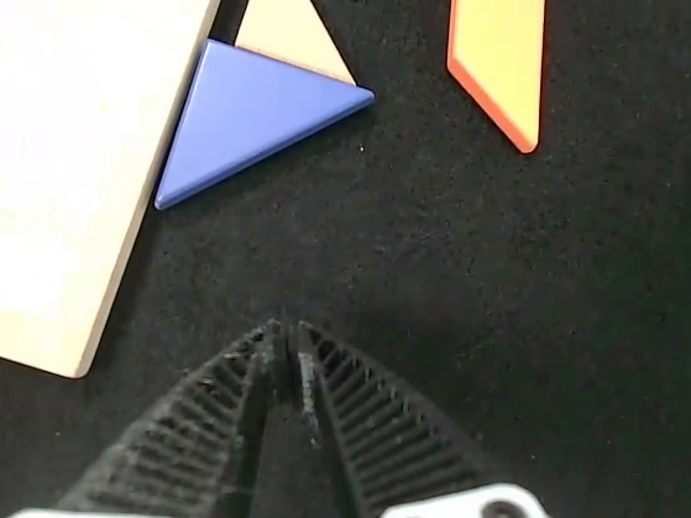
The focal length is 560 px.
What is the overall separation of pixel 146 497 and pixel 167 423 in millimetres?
16

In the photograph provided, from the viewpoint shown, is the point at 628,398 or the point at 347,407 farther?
the point at 628,398

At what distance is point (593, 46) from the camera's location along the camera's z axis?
0.171 metres

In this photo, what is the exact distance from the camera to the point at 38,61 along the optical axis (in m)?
0.155

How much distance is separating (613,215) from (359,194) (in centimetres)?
7.5

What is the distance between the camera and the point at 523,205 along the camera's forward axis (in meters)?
0.165

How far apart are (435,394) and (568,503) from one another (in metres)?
0.048

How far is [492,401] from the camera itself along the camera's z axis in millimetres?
160

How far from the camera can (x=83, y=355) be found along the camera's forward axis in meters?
0.145

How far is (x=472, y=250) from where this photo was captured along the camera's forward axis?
0.162 metres

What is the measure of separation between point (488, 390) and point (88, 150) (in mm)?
130

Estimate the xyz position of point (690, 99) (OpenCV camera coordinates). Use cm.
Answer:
(10.4, -4.8, 17.3)

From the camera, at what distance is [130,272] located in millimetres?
152

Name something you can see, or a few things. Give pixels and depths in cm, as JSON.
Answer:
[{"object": "tan triangle", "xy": [288, 24], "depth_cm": 15.4}, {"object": "orange parallelogram", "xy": [498, 48], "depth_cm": 16.4}, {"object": "dark blue triangle", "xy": [258, 111], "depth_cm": 15.1}]

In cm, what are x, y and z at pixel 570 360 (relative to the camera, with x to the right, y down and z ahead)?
(6.4, 2.9, 16.3)

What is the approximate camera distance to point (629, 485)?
0.533 feet

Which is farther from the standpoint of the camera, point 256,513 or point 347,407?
point 256,513

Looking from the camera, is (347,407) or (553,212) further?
(553,212)
